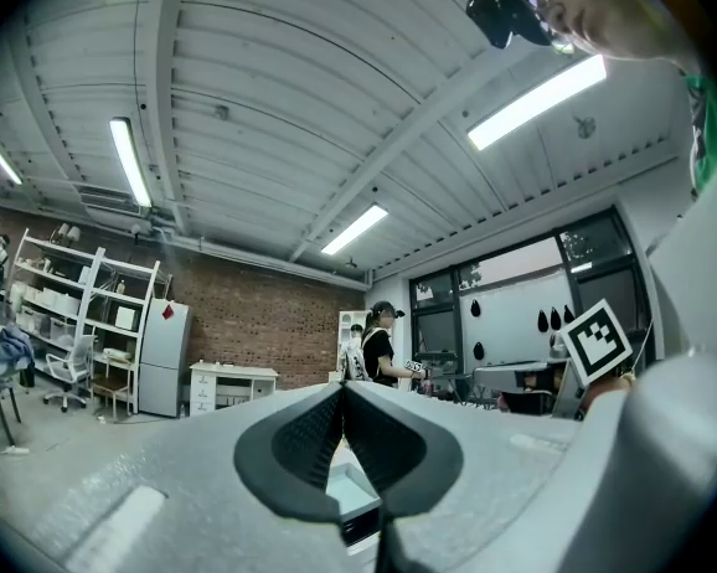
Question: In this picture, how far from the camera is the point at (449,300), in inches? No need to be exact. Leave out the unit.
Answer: 128

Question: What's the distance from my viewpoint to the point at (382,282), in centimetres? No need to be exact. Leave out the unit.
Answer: 416

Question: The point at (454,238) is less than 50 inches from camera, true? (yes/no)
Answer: no

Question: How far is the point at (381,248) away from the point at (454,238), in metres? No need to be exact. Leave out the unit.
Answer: 1.27

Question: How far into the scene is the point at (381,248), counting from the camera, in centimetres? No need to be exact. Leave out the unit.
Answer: 340

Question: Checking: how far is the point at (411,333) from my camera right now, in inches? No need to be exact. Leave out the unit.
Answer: 141

